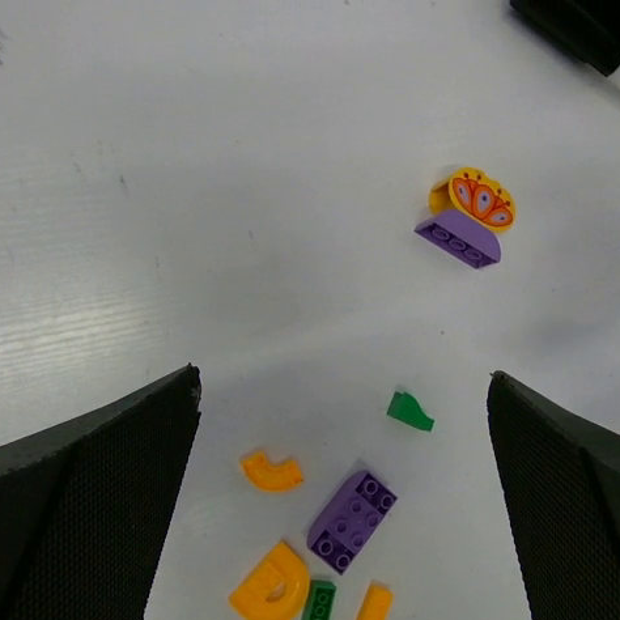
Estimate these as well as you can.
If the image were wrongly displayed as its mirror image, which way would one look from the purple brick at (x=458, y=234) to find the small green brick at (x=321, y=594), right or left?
Right
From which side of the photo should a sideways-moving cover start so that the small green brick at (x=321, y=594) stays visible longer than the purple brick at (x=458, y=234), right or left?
Right
